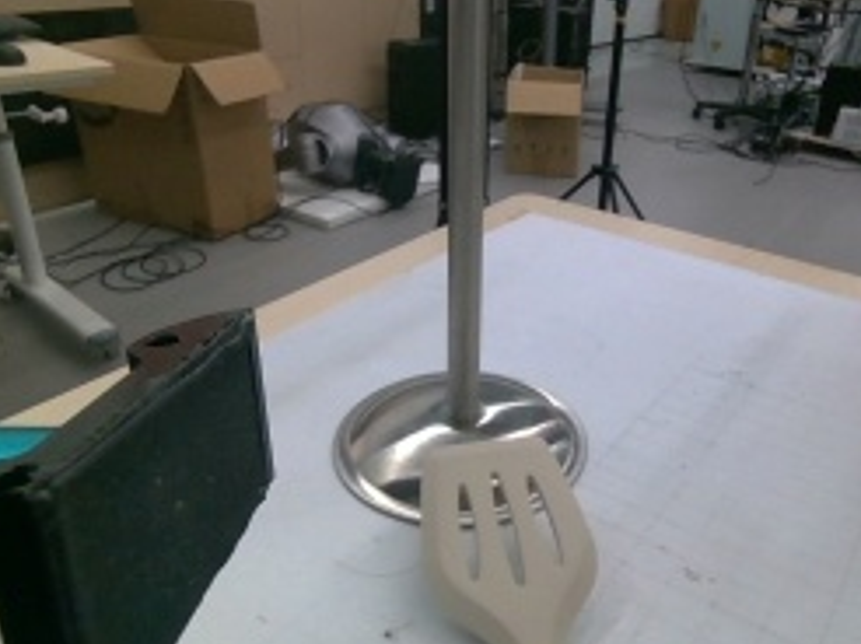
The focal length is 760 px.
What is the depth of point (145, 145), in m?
2.229
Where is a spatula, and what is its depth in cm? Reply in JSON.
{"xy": [505, 533], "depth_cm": 37.0}
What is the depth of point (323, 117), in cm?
260.9
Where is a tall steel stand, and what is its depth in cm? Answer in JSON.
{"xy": [460, 407], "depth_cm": 44.0}
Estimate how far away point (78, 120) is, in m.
2.303
